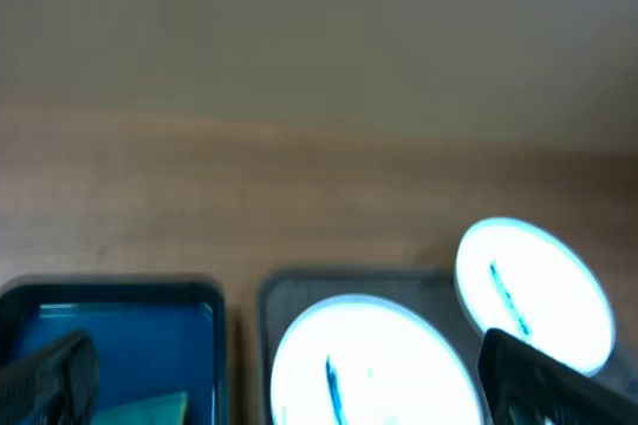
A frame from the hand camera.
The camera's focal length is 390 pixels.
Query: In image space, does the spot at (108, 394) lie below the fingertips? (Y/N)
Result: Y
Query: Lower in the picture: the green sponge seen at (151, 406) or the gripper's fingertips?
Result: the green sponge seen at (151, 406)
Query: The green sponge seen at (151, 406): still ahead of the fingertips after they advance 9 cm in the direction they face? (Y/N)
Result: Y
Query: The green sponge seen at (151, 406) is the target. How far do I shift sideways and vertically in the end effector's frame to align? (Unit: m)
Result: 0.103 m to the left; 0.183 m down
